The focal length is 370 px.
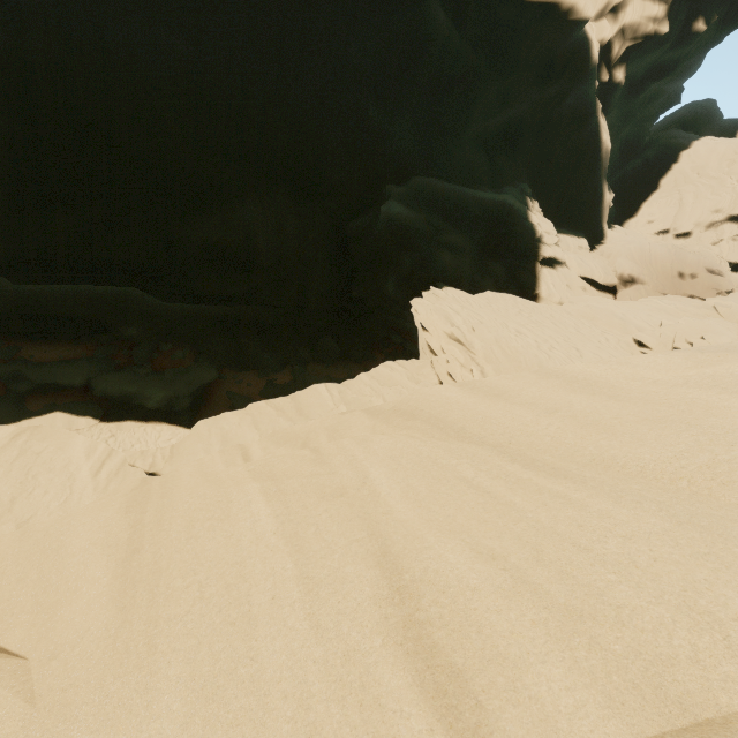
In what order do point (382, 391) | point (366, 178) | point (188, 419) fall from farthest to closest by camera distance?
point (366, 178)
point (188, 419)
point (382, 391)

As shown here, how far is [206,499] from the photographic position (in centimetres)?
340

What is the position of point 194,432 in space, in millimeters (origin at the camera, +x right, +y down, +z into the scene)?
(-5533, 2027, 11688)

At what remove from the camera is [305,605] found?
2.25m

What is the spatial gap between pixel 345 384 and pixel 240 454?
30.2ft

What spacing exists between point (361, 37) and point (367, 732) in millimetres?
27039

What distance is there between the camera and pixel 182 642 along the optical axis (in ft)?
7.64

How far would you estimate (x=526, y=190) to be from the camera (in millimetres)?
30281

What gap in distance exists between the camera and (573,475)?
266 centimetres

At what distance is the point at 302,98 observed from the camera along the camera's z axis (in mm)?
19938

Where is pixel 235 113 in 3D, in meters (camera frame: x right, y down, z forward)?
(-6.71, -12.86, 18.58)

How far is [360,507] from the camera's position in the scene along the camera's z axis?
2764mm

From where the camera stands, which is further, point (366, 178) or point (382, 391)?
point (366, 178)

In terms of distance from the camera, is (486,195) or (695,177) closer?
(486,195)

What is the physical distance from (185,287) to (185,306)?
472cm

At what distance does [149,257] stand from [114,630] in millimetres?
18343

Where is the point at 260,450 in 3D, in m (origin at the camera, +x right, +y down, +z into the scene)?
(-1.66, 1.24, 5.64)

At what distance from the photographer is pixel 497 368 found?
11.5m

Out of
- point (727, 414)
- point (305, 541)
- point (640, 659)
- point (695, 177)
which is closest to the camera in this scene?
point (640, 659)

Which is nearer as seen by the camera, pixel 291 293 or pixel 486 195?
pixel 291 293

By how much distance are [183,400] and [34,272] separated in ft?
27.8

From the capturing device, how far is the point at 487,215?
2647 cm

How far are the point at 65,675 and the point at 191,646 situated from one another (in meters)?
1.16
